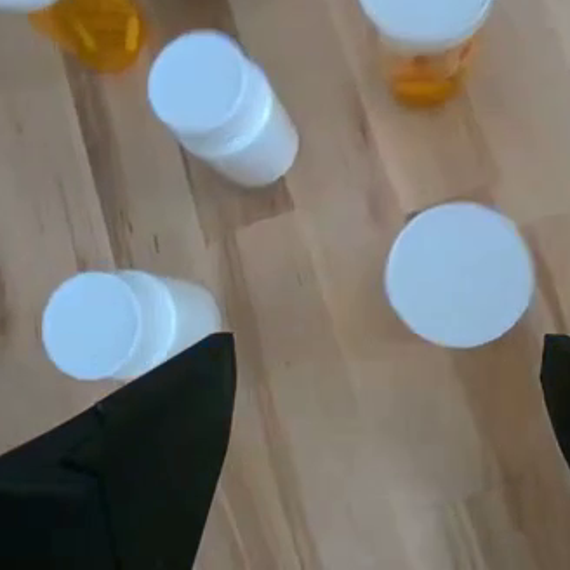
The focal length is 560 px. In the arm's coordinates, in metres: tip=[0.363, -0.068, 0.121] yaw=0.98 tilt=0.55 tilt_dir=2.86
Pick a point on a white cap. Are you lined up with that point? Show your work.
White cap: pixel (459, 275)
Going straight down, the gripper lands at: (423, 354)
Gap right in the image: about 0.014 m
Gap up in the image: about 0.024 m
Image right, in the arm's axes = (cos(yaw), sin(yaw)) = (cos(0.98), sin(0.98)) = (0.557, 0.830)
Image up, in the arm's axes = (-sin(yaw), cos(yaw)) = (-0.830, 0.557)
Move = gap right * image right + gap up * image up = 0.014 * (0.557, 0.830) + 0.024 * (-0.830, 0.557) = (-0.012, 0.025) m
Target = tip + move = (0.363, -0.068) + (-0.012, 0.025) = (0.351, -0.043) m
Distance to move = sqrt((-0.012)^2 + 0.025^2) = 0.028 m
Lined up (within 0.02 m)? 0.028 >= 0.02, so no
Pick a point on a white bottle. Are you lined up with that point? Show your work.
White bottle: pixel (216, 103)
Going straight down, the gripper lands at: (423, 354)
Gap right in the image: about -0.063 m
Gap up in the image: about 0.082 m
Image right, in the arm's axes = (cos(yaw), sin(yaw)) = (cos(0.98), sin(0.98)) = (0.557, 0.830)
Image up, in the arm's axes = (-sin(yaw), cos(yaw)) = (-0.830, 0.557)
Move = gap right * image right + gap up * image up = -0.063 * (0.557, 0.830) + 0.082 * (-0.830, 0.557) = (-0.103, -0.007) m
Target = tip + move = (0.363, -0.068) + (-0.103, -0.007) = (0.260, -0.075) m
Distance to move = sqrt((-0.103)^2 + (-0.007)^2) = 0.103 m
Lined up (within 0.02 m)? 0.103 >= 0.02, so no
